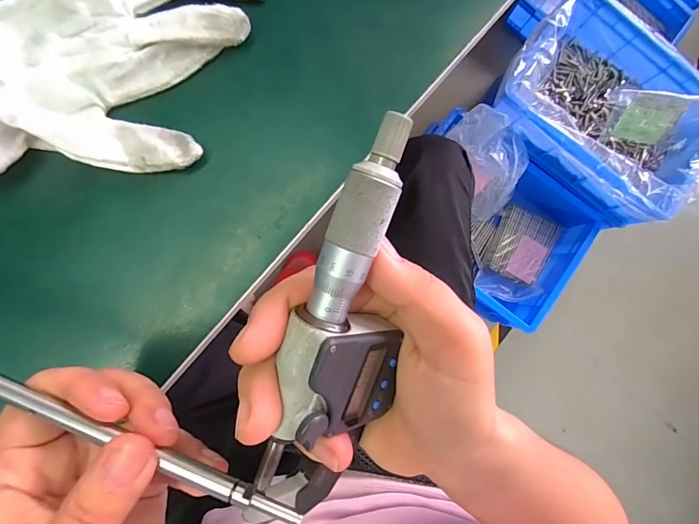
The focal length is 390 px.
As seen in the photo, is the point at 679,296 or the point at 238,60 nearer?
the point at 238,60

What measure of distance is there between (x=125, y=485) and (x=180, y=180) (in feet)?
0.51

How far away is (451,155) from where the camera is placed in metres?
0.47

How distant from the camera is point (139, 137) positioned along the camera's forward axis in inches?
8.46

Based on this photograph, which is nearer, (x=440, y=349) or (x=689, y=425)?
(x=440, y=349)

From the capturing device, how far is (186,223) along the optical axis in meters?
0.23

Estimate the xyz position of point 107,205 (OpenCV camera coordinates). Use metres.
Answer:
(-0.137, -0.032, 0.228)

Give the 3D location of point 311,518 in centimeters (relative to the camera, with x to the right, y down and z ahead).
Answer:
(-2.7, 18.7, 28.5)

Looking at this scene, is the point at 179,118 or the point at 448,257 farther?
the point at 448,257

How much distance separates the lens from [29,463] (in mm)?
152

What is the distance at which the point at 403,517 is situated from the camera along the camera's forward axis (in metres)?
0.28

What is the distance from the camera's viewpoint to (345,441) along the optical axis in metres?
0.15

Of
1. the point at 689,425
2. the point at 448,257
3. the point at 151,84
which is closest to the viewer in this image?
the point at 151,84

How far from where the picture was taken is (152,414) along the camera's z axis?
0.15m

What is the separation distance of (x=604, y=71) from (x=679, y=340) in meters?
0.89

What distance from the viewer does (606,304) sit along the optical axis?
1362 mm

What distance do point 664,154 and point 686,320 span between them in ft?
2.21

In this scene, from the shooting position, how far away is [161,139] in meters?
0.22

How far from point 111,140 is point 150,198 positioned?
0.114 feet

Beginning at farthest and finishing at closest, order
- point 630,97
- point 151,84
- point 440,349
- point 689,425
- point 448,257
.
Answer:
point 689,425 > point 630,97 > point 448,257 > point 151,84 > point 440,349

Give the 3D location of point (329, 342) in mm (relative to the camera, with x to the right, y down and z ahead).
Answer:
(-6, 25, 121)

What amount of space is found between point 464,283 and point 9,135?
0.40m

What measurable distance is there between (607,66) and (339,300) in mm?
923
